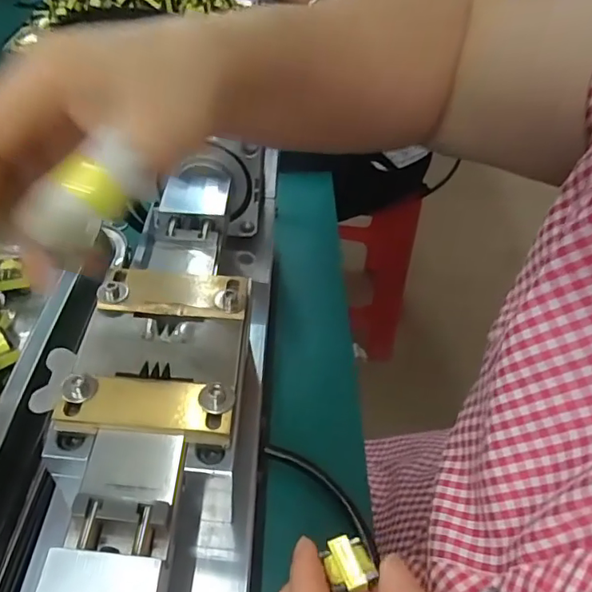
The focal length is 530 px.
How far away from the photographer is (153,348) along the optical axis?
0.244 m

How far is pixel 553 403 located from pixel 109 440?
0.186 m

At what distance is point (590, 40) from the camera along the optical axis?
299 millimetres

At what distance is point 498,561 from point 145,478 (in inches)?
6.36

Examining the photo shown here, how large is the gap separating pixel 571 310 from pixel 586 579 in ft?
0.336

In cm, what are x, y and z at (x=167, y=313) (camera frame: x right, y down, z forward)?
(-6.7, 1.0, 26.1)

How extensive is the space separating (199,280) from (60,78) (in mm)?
121

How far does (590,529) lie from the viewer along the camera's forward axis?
0.671ft

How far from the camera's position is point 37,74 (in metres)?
0.174

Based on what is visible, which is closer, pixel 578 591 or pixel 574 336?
pixel 578 591

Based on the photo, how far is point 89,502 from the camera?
17.9 centimetres

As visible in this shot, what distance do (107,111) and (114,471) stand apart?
5.28 inches

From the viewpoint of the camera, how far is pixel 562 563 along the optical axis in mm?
205

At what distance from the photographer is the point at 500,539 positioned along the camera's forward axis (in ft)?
0.790

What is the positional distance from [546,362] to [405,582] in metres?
0.109

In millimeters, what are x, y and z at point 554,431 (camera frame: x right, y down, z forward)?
(106, 59, 233)

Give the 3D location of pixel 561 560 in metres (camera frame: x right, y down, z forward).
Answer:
(0.099, 0.102, 0.207)

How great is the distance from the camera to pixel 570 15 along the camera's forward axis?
29.7 cm

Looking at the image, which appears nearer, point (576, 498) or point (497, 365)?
point (576, 498)

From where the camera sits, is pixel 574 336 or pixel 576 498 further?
pixel 574 336

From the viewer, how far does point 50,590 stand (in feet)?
0.495
